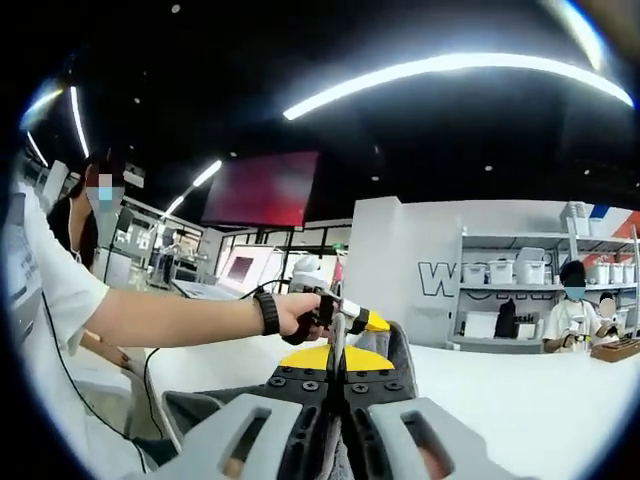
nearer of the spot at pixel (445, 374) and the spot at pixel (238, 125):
The spot at pixel (445, 374).
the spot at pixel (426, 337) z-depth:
2.2 metres.
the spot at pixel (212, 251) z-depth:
4.8 metres.
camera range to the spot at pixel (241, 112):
2.0 metres.
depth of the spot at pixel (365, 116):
1.9 metres.
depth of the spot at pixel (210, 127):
2.2 metres.
